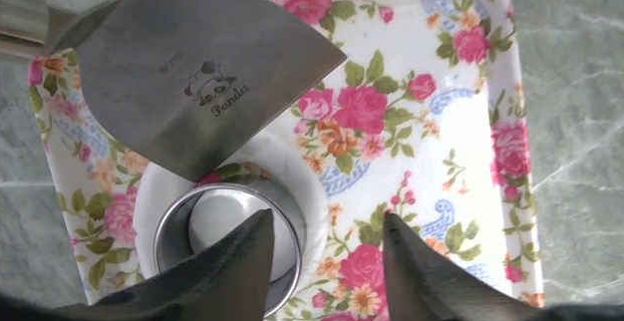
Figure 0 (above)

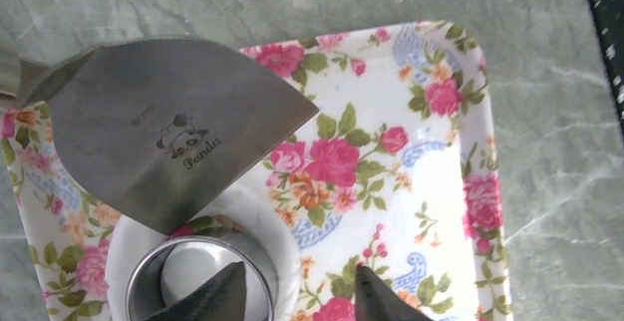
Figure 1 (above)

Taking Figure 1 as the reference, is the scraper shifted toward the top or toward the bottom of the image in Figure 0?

Toward the top.

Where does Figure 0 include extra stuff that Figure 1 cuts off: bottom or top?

Bottom.

